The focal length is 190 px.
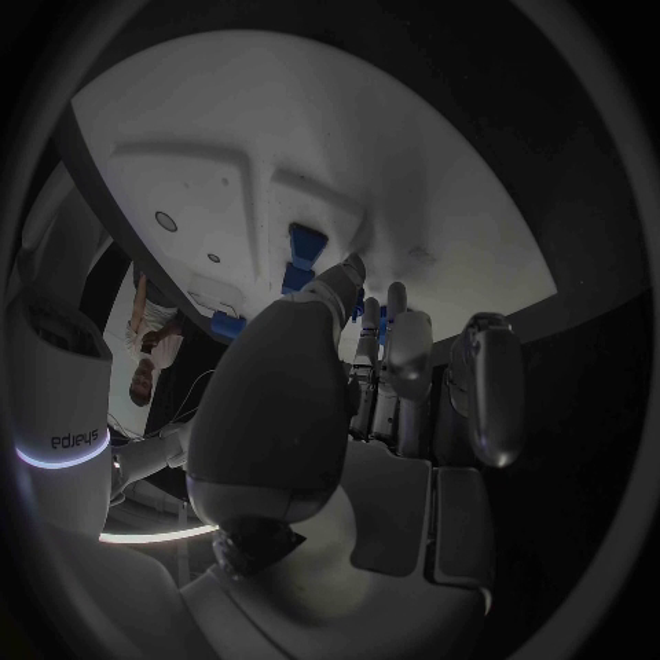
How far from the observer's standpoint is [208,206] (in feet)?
0.310

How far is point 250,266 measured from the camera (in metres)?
0.149

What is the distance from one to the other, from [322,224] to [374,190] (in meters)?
0.033

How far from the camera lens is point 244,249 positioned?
13.0 cm

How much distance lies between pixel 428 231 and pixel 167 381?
6.067 feet

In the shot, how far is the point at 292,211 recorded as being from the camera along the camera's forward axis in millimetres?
94

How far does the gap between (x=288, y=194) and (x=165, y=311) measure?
58.56 inches

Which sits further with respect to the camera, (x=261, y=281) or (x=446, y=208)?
(x=261, y=281)

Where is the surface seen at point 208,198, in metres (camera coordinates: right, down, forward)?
(-0.077, -0.065, 0.089)

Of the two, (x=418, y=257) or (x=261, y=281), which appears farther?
(x=261, y=281)

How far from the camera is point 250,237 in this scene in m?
0.121

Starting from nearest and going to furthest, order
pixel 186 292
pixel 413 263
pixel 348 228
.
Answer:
pixel 348 228 < pixel 413 263 < pixel 186 292

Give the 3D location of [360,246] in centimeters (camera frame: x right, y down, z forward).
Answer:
(1.9, -4.6, 12.1)

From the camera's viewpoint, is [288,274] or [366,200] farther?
[288,274]

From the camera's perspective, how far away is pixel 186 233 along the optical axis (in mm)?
118

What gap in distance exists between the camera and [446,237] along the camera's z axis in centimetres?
9.5

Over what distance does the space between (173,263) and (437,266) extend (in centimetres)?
28.7

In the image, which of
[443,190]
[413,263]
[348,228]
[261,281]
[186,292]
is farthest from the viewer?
[186,292]

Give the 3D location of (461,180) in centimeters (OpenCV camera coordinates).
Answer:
(6.1, -5.7, 6.5)

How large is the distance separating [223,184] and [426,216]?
0.373 ft

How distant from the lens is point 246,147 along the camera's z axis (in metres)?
0.071

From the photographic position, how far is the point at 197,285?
196mm

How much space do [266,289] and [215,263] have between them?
62 mm
